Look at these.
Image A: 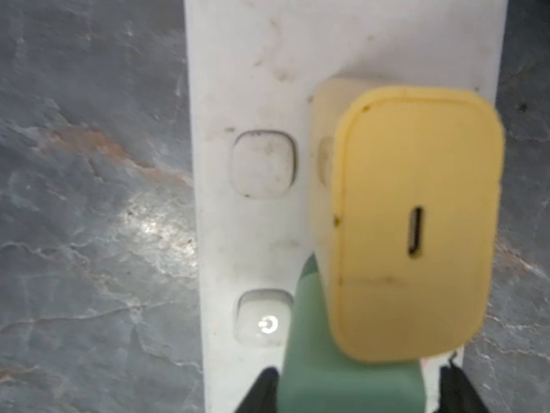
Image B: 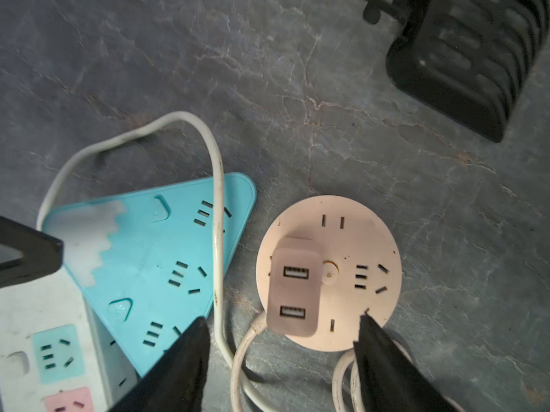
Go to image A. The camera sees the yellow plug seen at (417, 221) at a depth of seven centimetres.
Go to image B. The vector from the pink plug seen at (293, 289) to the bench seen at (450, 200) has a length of sixteen centimetres.
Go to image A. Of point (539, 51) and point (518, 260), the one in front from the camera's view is point (539, 51).
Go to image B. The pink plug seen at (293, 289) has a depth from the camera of eleven centimetres.
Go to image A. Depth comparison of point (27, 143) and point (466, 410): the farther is point (27, 143).
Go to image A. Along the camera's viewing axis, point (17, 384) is seventeen centimetres out.
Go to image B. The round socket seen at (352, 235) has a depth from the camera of sixteen centimetres.
